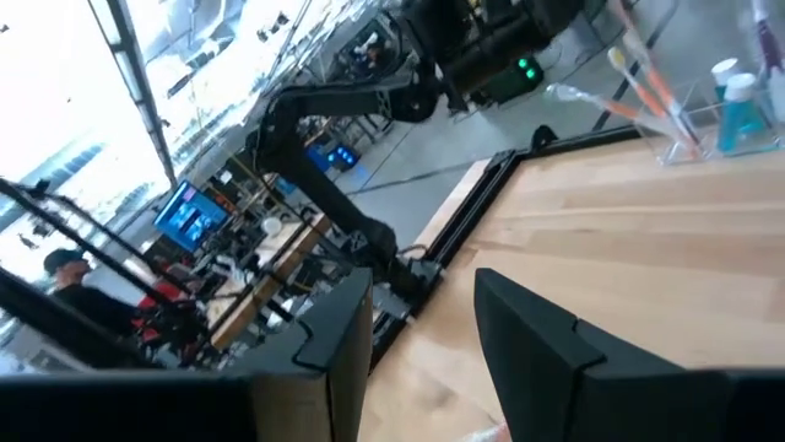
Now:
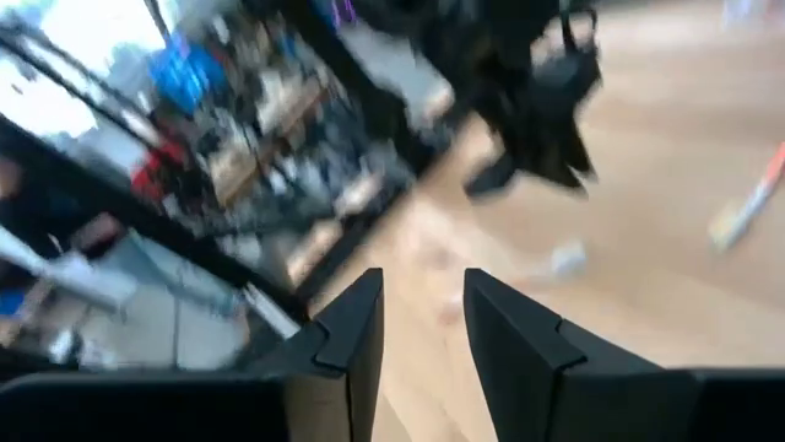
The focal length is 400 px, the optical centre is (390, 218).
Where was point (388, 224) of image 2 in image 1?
[388, 363]
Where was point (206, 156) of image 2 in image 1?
[205, 300]
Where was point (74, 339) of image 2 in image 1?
out of view
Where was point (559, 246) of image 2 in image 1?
hidden
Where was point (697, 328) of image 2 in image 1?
out of view
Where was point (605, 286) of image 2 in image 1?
hidden
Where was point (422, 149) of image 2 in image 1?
[413, 279]
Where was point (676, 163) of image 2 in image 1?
[648, 291]
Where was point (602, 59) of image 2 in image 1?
[567, 199]
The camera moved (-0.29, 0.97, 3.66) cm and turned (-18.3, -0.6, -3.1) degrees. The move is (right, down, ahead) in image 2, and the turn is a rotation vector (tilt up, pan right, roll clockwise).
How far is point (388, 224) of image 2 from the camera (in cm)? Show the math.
In image 1: (388, 363)
Lens distortion: small
Without the rotation = (388, 363) rotated by (18.3, 0.6, 3.1) degrees = (388, 229)
Shift in y = 229 - 224 = 5 px, too small to triangulate
Depth: about 69.4 cm
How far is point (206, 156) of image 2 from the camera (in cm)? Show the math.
In image 1: (205, 300)
Lens distortion: small
Without the rotation = (205, 300) rotated by (18.3, 0.6, 3.1) degrees = (211, 161)
Shift in x = 211 - 206 = 5 px, too small to triangulate
Depth: about 240.3 cm
